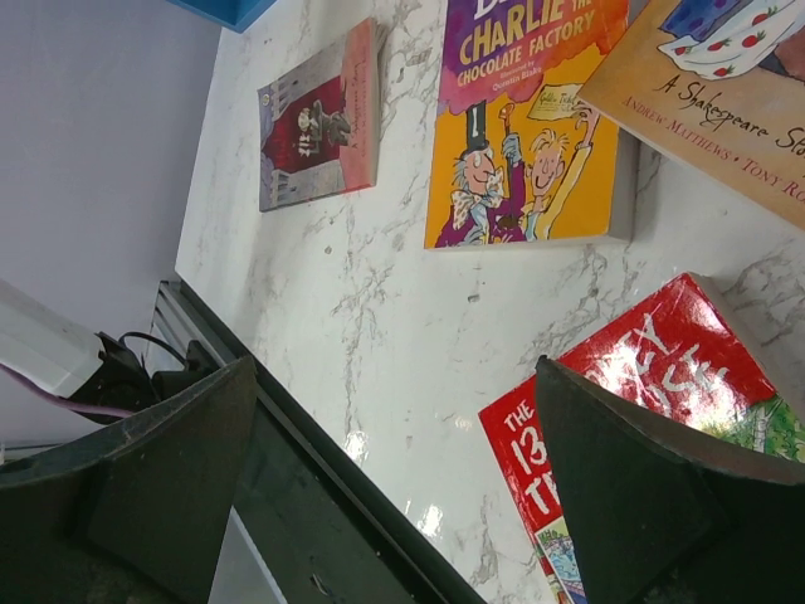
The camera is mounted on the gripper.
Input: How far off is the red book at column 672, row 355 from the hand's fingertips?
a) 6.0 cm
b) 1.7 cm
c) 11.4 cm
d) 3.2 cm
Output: c
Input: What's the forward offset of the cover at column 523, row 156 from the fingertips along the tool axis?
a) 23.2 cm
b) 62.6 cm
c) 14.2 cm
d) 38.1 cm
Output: c
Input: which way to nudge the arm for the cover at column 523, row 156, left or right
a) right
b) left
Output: a
